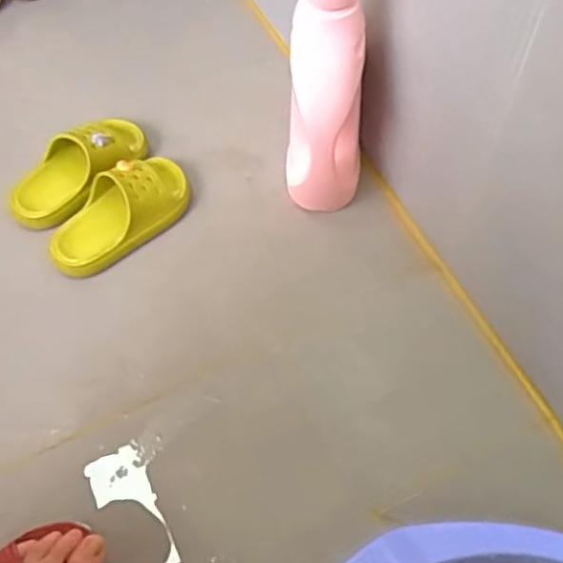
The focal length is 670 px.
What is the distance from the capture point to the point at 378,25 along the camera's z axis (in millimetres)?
678

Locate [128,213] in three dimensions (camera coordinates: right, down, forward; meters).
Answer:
(-0.167, -0.074, 0.732)

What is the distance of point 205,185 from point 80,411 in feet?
0.948

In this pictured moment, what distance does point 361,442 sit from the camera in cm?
66.1

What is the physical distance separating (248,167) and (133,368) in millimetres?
274

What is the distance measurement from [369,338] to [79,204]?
1.169 feet

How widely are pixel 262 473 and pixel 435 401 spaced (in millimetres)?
186

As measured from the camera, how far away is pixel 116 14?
3.181 feet

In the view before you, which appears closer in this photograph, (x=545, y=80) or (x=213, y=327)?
(x=545, y=80)

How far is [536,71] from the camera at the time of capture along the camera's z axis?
1.581 ft

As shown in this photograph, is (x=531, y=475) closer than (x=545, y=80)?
No

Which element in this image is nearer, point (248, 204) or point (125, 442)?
point (125, 442)

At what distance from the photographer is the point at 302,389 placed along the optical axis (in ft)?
2.221

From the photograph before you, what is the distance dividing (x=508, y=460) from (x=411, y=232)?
258 mm

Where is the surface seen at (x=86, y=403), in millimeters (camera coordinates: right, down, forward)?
(-194, 121, 680)

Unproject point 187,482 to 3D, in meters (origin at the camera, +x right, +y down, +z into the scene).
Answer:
(-0.087, 0.186, 0.635)

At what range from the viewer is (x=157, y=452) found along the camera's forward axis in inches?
25.34

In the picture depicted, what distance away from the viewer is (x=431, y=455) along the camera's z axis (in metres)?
0.652

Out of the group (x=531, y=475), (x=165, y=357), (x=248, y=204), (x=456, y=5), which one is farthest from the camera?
(x=248, y=204)

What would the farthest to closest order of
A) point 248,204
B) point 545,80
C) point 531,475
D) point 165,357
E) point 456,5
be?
point 248,204 → point 165,357 → point 531,475 → point 456,5 → point 545,80

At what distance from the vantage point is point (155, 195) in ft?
2.433

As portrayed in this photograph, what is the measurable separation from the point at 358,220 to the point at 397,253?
0.212 feet

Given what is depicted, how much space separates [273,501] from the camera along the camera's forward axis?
632mm
